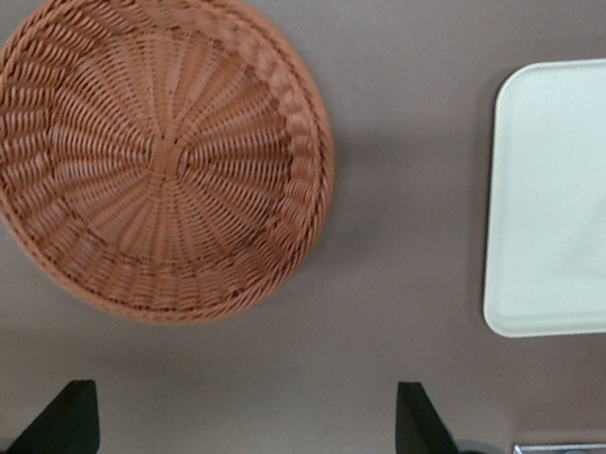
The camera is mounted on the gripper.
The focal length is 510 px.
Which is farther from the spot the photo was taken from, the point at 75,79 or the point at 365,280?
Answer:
point at 365,280
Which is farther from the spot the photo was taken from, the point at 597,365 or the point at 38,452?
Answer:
point at 597,365
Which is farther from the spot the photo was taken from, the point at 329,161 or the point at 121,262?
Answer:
point at 121,262
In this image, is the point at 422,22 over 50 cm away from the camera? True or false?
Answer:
false
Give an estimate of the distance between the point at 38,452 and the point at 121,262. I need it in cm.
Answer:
38.8
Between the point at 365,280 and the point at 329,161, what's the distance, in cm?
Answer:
15.2
